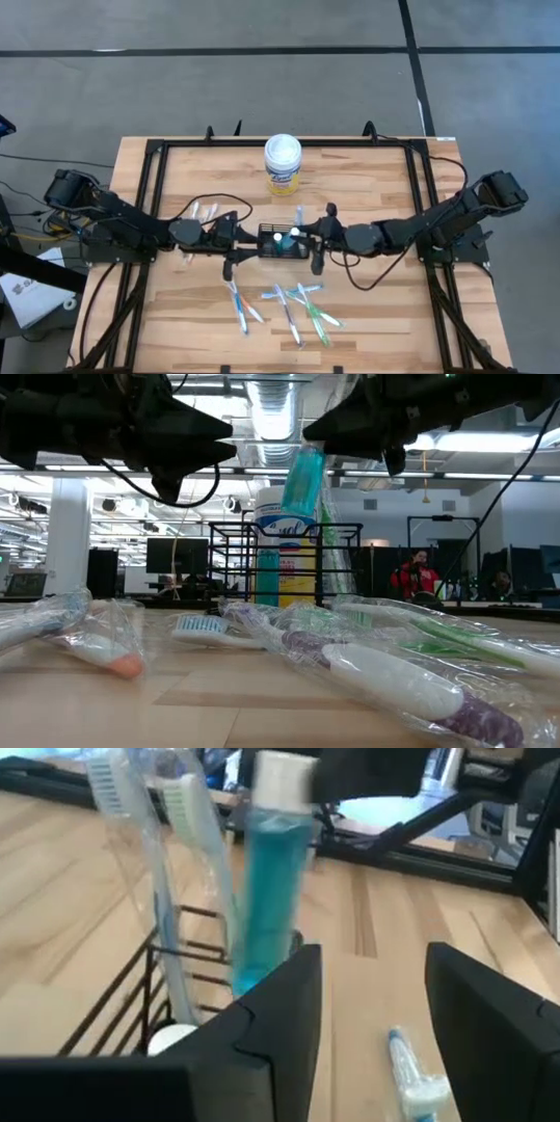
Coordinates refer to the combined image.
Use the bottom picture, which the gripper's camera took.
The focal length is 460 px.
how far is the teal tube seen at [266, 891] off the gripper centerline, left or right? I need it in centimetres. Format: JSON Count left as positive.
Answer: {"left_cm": 4}
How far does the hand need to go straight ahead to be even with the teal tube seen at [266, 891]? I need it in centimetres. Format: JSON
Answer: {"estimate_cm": 7}
